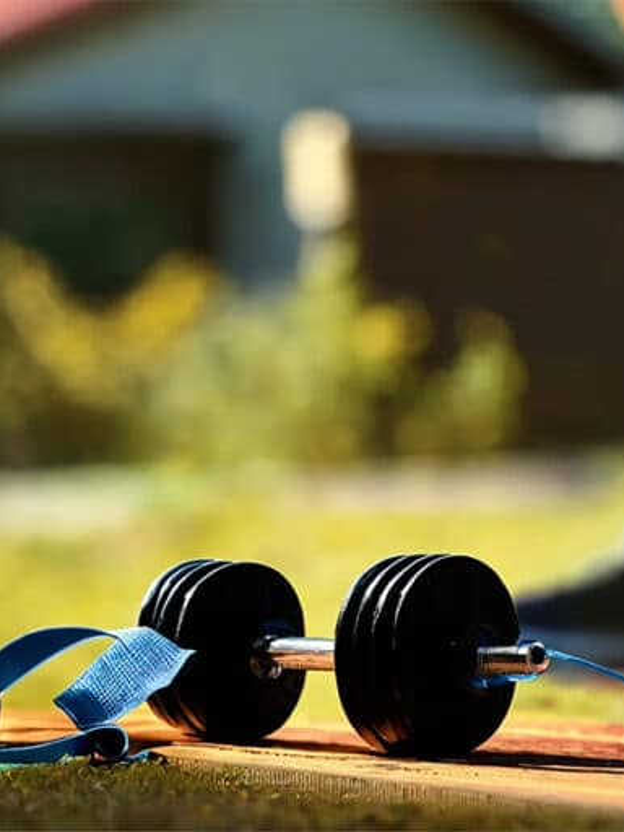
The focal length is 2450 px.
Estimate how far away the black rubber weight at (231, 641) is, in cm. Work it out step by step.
Endpoints: (221, 559), (221, 743)
Actual size ≈ 20.4 cm
Apparent size = 743 - 559 = 184 px
Distance = focal length × actual size / apparent size = 2450 × 20.4 / 184 = 271.6 cm
